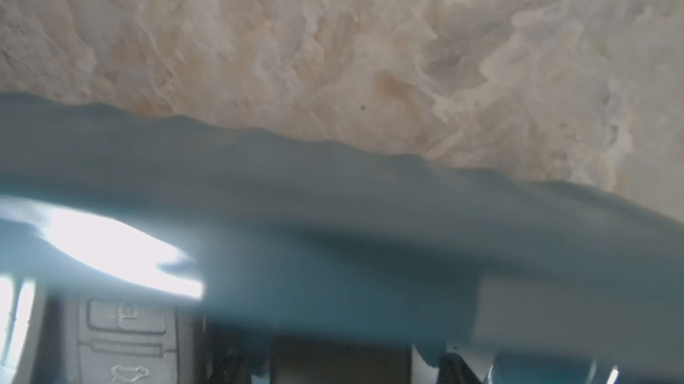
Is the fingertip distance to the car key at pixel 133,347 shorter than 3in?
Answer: yes
